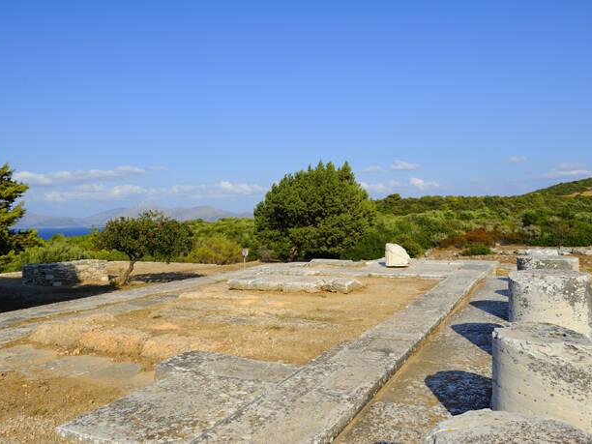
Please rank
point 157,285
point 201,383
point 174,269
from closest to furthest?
1. point 201,383
2. point 157,285
3. point 174,269

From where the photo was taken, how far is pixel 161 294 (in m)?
9.35

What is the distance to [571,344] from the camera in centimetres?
297

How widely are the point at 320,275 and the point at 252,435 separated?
9.15m

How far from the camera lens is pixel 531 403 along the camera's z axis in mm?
2839

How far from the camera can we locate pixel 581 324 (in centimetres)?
500

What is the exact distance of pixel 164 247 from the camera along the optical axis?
12091mm

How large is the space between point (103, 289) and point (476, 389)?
11.8 metres

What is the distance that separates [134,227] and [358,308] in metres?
6.99

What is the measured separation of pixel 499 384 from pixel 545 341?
416 millimetres

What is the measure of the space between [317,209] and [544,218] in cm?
1819

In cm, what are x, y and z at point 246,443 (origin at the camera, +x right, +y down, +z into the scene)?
(-30, 132, 261)

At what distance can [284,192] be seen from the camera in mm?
18338

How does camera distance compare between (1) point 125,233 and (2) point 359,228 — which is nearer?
(1) point 125,233

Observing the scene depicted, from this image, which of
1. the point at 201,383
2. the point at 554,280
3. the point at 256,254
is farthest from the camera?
the point at 256,254

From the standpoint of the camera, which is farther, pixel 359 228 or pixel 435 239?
pixel 435 239

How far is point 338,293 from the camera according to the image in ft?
30.6

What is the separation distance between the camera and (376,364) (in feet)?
13.4

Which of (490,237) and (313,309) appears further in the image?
(490,237)

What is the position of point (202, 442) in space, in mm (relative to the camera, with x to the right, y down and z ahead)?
(-561, 1325, 2628)

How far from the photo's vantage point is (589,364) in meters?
2.73

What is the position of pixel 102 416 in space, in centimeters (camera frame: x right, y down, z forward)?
(-141, 142, 317)

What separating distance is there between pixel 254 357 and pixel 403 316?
2333 mm
